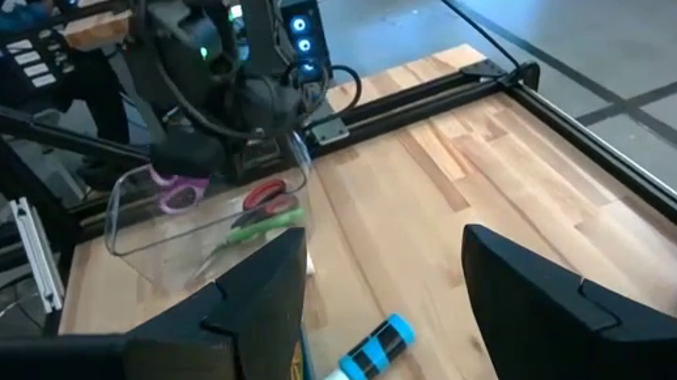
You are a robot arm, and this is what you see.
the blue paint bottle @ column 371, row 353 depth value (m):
0.41
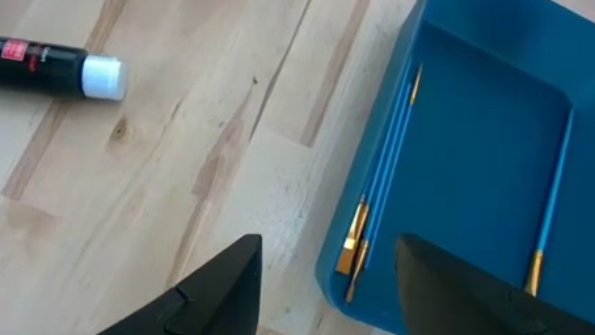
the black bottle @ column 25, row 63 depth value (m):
0.25
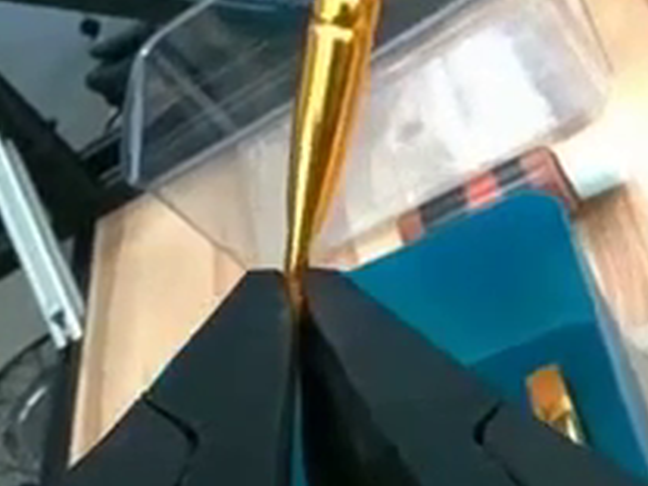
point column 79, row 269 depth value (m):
0.68
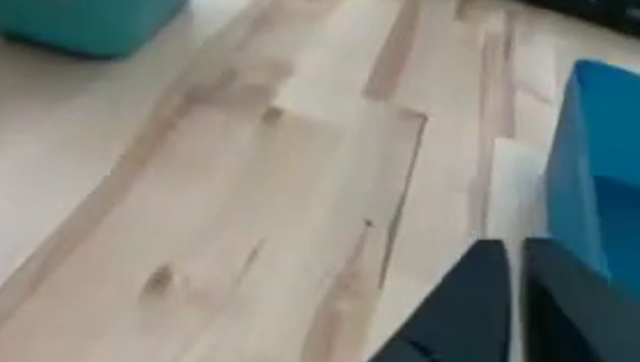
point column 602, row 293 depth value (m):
0.08
